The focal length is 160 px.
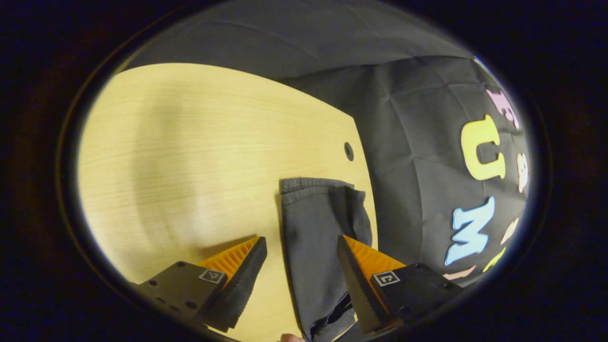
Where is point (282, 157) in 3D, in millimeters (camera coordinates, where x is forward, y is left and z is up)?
(230, 33, 30)

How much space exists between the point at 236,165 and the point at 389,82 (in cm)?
97.7

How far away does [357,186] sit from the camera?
46.0 centimetres

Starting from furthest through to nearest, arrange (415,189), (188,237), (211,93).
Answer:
(415,189) → (211,93) → (188,237)

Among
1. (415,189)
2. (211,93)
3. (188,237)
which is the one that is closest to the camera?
(188,237)

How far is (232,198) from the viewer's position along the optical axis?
0.155 meters

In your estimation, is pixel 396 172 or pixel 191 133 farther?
pixel 396 172

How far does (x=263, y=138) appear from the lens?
0.681 ft

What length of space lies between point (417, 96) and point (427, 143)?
309 millimetres

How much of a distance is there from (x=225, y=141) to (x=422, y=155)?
798mm

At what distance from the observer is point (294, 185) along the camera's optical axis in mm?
230

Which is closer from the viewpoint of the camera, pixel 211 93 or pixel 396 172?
pixel 211 93

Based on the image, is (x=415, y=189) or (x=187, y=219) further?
(x=415, y=189)

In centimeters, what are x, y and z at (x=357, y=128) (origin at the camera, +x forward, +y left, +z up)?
(80.2, -31.1, 30.6)

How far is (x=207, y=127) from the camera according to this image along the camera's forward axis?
0.143 meters

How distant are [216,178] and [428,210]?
2.746 feet

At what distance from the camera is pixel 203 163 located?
13.6 cm

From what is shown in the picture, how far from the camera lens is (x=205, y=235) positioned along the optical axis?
0.391ft

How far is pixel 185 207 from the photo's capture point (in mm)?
111

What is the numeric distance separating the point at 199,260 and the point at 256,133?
0.194 m

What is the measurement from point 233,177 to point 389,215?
77.5 cm

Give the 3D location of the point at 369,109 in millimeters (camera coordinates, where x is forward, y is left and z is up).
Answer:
(749, -381, 429)

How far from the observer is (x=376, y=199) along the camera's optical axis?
28.72 inches
